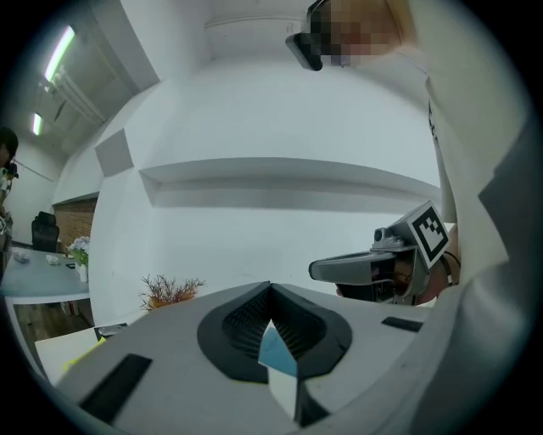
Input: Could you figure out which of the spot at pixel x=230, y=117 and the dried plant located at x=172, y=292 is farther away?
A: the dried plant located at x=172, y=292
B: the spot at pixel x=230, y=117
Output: B
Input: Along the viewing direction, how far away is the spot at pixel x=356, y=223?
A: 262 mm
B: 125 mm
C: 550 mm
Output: C
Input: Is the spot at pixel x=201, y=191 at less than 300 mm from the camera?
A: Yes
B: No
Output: B
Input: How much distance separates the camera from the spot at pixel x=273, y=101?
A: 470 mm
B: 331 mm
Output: A
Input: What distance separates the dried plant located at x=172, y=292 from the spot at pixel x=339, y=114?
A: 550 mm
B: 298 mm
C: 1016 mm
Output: C
